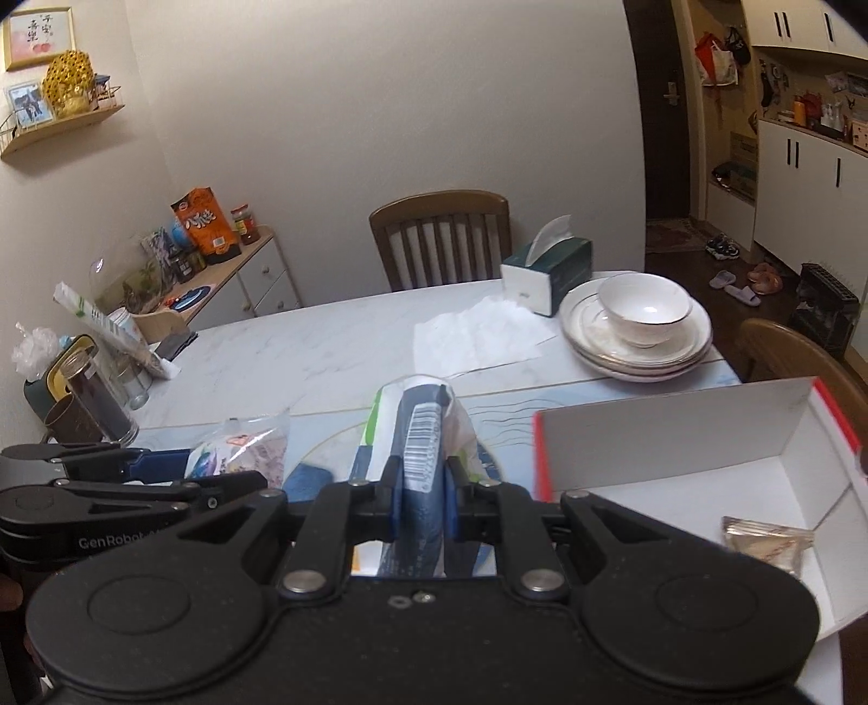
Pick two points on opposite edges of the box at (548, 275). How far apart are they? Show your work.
Physical size ≈ 9.3 cm
Edges: (544, 251), (556, 313)
Size in the image = √((556 − 544)² + (313 − 251)²) = 63 px
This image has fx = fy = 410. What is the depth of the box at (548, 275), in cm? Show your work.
Distance = focal length × physical size / size in the image = 410 × 9.3 / 63 = 60.5 cm
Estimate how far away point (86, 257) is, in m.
0.81
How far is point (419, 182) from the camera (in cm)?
119.6
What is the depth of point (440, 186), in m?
1.20
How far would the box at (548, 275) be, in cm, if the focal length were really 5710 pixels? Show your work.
Distance = focal length × physical size / size in the image = 5710 × 9.3 / 63 = 842.9 cm
